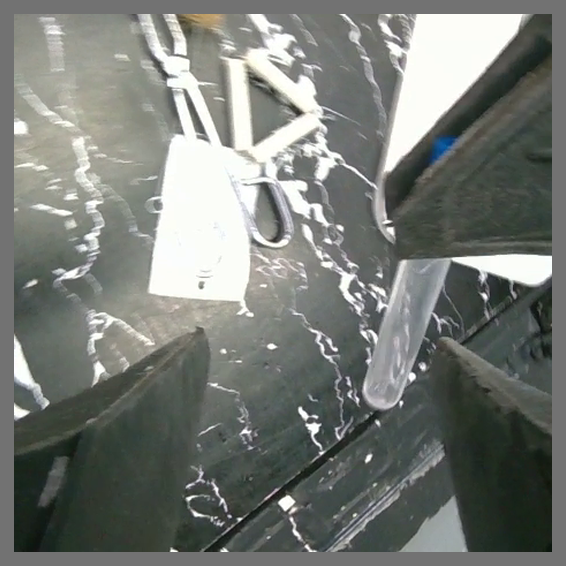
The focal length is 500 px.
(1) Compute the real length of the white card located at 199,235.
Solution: 9.4 cm.
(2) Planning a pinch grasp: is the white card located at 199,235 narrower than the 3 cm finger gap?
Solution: No.
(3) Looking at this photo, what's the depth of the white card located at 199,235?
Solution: 31.0 cm.
